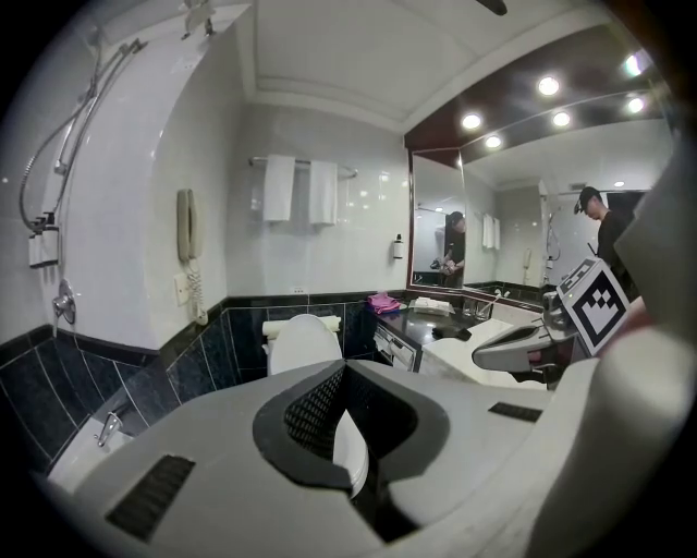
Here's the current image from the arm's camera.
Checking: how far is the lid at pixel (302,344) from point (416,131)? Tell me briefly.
Between the lid at pixel (302,344) and point (416,131), the distance is 1.626 m.
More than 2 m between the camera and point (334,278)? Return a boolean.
false
